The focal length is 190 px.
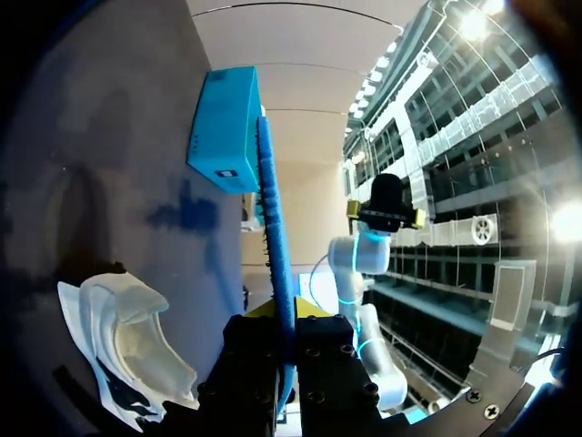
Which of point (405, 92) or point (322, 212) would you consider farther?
point (405, 92)

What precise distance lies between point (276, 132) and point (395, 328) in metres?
6.51

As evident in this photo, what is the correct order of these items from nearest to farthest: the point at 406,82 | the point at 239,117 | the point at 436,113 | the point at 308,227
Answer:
1. the point at 239,117
2. the point at 308,227
3. the point at 436,113
4. the point at 406,82

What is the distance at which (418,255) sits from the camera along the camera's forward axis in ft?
15.39

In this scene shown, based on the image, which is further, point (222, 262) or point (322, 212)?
point (322, 212)

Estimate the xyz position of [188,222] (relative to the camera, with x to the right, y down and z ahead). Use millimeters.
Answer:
(-236, -1, 408)

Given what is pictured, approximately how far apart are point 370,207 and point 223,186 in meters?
0.47

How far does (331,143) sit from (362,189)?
458.0cm

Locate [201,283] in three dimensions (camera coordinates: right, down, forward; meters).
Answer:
(-0.238, 0.164, 0.465)

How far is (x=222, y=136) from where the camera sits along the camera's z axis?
1.242 ft

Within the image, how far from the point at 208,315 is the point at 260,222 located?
1.67 metres

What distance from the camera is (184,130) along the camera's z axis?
0.34 metres

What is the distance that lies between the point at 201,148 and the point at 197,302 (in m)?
0.38

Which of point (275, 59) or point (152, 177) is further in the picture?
point (275, 59)

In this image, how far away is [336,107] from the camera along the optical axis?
6.907ft

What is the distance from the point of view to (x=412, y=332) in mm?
4359

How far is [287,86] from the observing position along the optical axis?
1779 mm

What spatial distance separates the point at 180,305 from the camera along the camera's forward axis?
13.26 inches

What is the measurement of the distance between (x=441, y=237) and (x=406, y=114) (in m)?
3.46

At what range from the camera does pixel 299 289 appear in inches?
82.60

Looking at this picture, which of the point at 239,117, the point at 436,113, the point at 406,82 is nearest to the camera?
the point at 239,117

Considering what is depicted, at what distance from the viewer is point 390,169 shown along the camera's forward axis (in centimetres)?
515.6

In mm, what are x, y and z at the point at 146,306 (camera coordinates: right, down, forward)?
(-108, 63, 106)
